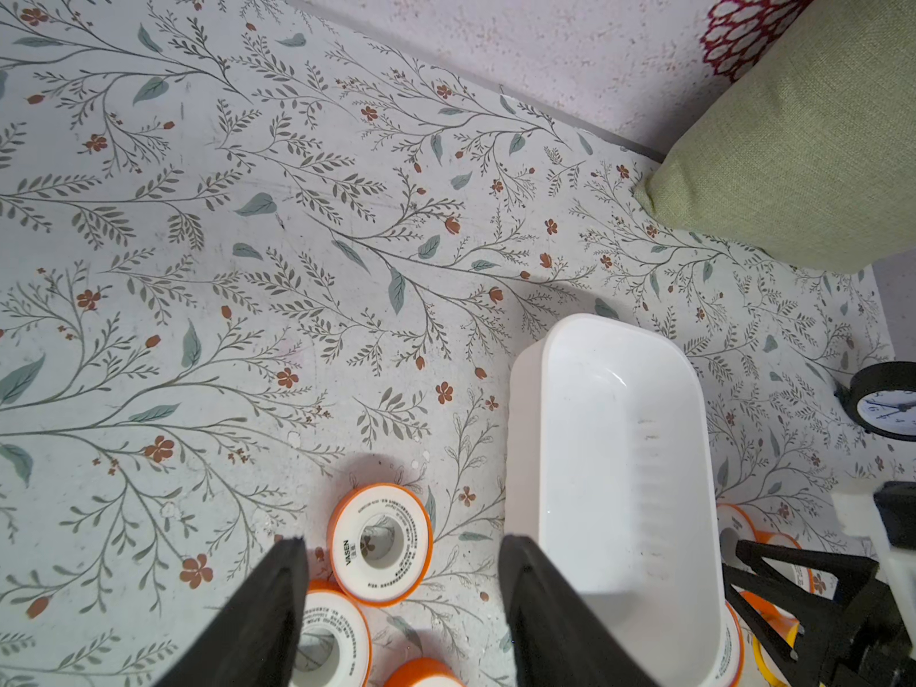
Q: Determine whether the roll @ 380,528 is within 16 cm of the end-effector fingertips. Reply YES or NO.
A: NO
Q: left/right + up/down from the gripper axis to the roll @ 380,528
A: 2.4 cm left, 15.4 cm down
